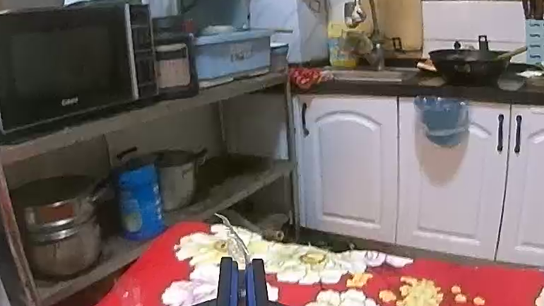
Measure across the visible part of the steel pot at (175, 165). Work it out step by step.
Actual size ≈ 17.5 cm
Opposite edges: (181, 151), (183, 206)
Size in pixels = sqrt((183 - 181)^2 + (206 - 151)^2) = 55 px
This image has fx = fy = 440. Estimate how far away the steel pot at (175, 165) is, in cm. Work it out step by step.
Distance from the camera = focal length * actual size / size in pixels = 440 * 17.5 / 55 = 140.0 cm
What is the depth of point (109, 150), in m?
1.454
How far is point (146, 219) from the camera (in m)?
1.144
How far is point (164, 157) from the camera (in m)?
1.374
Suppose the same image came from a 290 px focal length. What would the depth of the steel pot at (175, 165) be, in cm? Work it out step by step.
Distance from the camera = focal length * actual size / size in pixels = 290 * 17.5 / 55 = 92.3 cm
